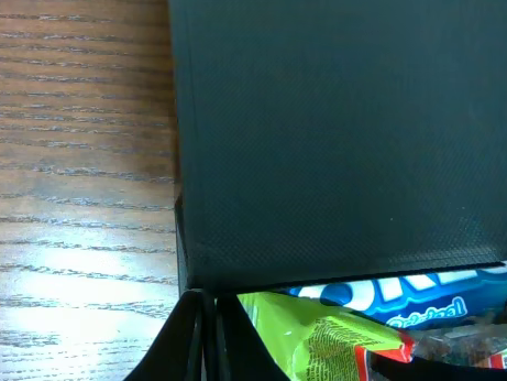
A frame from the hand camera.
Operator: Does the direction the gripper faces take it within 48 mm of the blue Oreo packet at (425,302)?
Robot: no
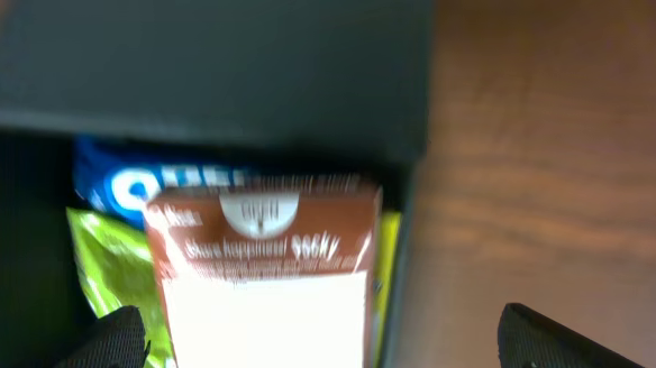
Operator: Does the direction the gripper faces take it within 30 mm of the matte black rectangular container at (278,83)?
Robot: no
